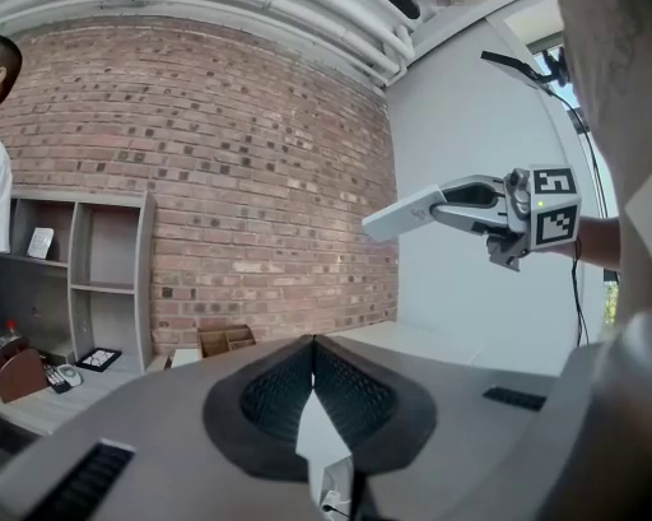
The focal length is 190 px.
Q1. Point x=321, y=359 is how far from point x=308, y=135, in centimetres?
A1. 111.2

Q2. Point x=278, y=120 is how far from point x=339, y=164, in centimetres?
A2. 42.6

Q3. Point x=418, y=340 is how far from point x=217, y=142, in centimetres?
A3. 136.0

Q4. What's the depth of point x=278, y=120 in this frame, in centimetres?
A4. 82.4

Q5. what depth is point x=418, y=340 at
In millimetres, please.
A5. 932

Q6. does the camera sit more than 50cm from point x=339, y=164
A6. Yes.

